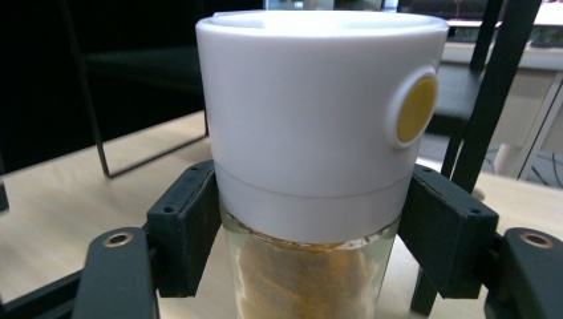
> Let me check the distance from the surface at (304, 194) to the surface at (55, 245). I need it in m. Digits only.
0.285
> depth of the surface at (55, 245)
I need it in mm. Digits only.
254
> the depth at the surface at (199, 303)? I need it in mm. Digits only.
210
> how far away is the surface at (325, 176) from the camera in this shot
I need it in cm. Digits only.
6.5
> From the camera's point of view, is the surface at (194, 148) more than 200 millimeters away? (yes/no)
Yes.
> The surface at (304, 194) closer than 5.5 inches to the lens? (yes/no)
Yes.
